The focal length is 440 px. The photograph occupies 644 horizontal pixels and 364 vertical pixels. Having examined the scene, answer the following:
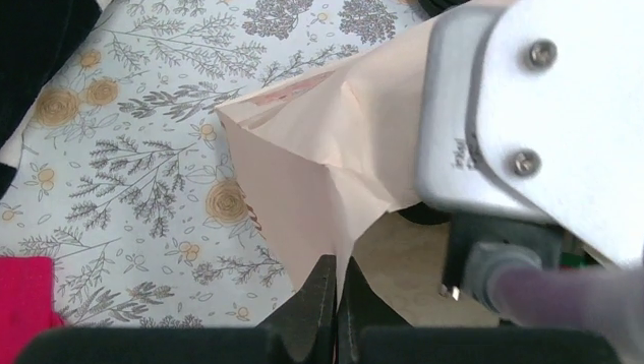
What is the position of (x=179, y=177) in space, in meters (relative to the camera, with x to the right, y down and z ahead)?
(-0.122, -0.003, 0.384)

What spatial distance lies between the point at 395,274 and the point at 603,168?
276 mm

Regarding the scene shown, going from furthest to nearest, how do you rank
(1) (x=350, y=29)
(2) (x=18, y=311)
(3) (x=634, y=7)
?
(1) (x=350, y=29) > (2) (x=18, y=311) > (3) (x=634, y=7)

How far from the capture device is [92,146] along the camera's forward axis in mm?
393

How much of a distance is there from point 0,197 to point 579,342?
0.443m

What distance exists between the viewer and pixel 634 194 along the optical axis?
76mm

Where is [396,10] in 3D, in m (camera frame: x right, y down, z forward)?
(0.077, -0.175, 0.453)

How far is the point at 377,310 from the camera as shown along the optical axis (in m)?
0.092

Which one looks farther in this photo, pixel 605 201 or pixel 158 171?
pixel 158 171

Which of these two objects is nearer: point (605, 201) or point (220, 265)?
point (605, 201)

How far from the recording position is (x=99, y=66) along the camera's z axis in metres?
0.422

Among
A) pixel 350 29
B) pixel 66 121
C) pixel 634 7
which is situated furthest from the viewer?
pixel 350 29

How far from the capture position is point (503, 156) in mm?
81

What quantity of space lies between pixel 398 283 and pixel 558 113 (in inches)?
10.93

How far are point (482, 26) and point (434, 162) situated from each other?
27 millimetres

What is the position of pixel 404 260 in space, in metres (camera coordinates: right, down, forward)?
(0.066, 0.063, 0.346)

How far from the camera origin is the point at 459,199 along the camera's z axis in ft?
0.278

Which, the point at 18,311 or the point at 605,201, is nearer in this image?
the point at 605,201

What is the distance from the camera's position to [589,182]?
77 mm

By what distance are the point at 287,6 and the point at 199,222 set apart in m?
0.235

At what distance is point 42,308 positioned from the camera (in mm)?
335

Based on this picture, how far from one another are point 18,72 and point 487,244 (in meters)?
0.371

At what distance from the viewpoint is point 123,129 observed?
0.399m
